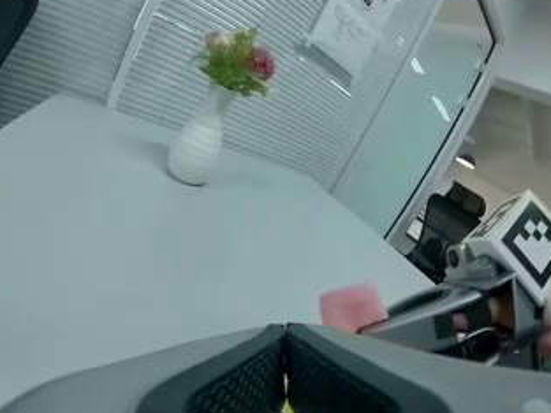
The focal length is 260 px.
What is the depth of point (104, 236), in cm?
27.4
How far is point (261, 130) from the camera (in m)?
1.071
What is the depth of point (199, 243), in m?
0.365
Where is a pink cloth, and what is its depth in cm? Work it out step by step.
Position in the image: (351, 306)
Opposite edges: (321, 319), (380, 299)
Size in the image = sqrt((380 - 321)^2 + (319 - 299)^2) = 62 px
Physical size ≈ 5.2 cm
Depth = focal length * physical size / size in the image = 260 * 5.2 / 62 = 21.8 cm
